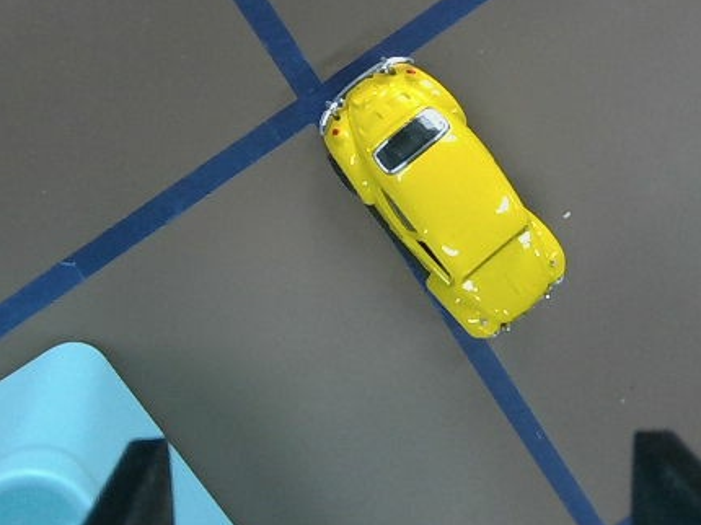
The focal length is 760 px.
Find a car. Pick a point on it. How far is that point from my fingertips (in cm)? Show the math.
Where the fingertips would meet: at (396, 450), depth ~ 16.0 cm
Car: at (405, 149), depth ~ 24.4 cm
Ahead = object depth - fingertip depth = 24.4 - 16.0 = 8.4 cm
Right of the fingertips ~ 0.9 cm
Down from the fingertips ~ -6.7 cm
Straight-line distance = sqrt(ahead**2 + right**2 + down**2) = sqrt(8.4**2 + 0.9**2 + (-6.7)**2) = 10.8 cm
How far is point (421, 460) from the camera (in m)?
0.30
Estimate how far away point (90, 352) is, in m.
0.26
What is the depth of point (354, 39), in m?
0.27
